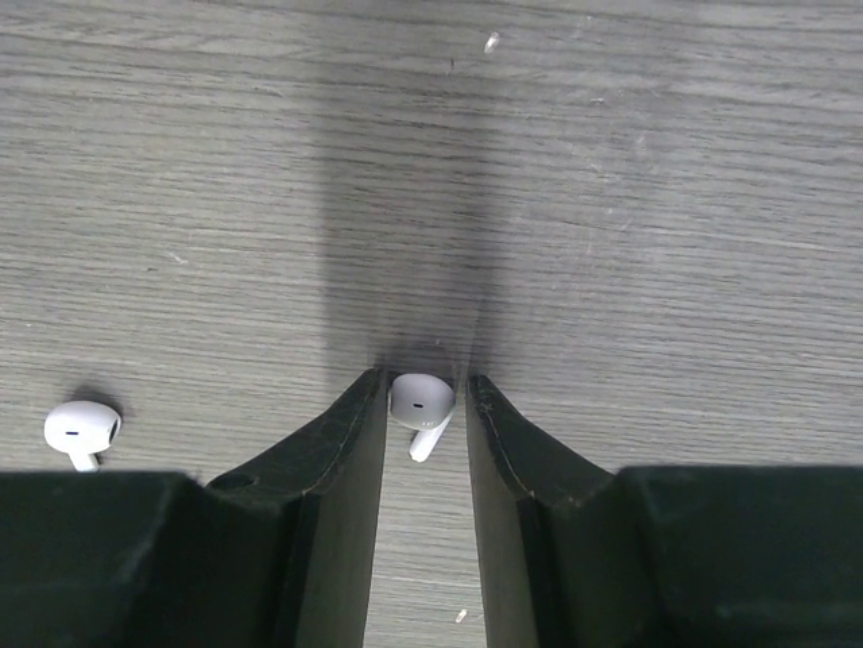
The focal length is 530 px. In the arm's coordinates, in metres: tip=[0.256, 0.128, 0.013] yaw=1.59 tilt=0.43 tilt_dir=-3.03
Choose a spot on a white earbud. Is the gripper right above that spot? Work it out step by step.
White earbud: pixel (82, 428)
Where the gripper would land: (423, 387)
Offset right in the image ≈ -0.095 m
Offset up in the image ≈ -0.010 m
Image right, in the arm's axes = (cos(yaw), sin(yaw)) = (cos(1.59), sin(1.59)) = (-0.019, 1.000)
Image up, in the arm's axes = (-sin(yaw), cos(yaw)) = (-1.000, -0.019)
Move = offset right × image right + offset up × image up = -0.095 × (-0.019, 1.000) + (-0.010) × (-1.000, -0.019) = (0.012, -0.095) m
Goal = tip + move = (0.256, 0.128) + (0.012, -0.095) = (0.268, 0.033) m
Length of the move = √(0.012² + (-0.095)²) = 0.096 m
Lined up (within 0.02 m)? 0.096 ≥ 0.02, so no
